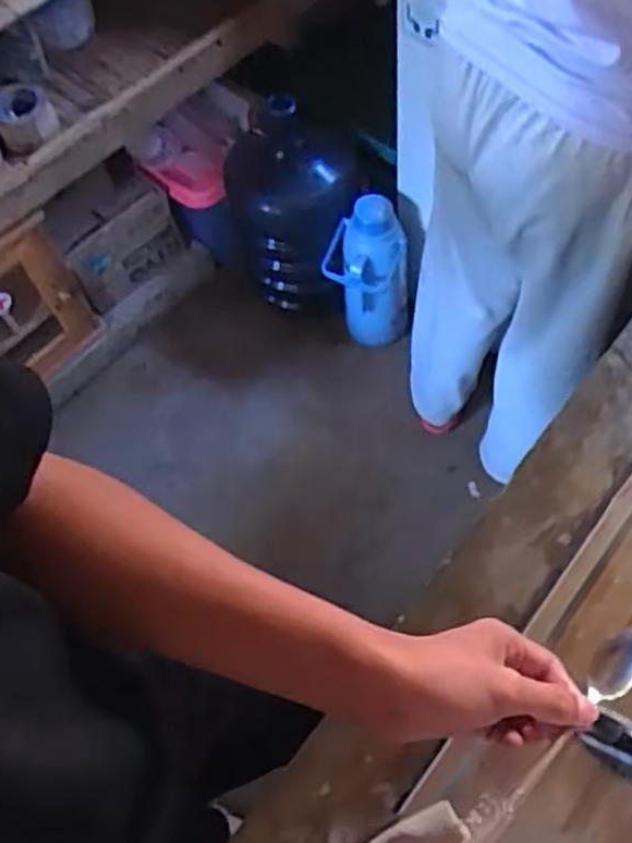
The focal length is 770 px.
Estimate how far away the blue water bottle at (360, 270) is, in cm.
160.6
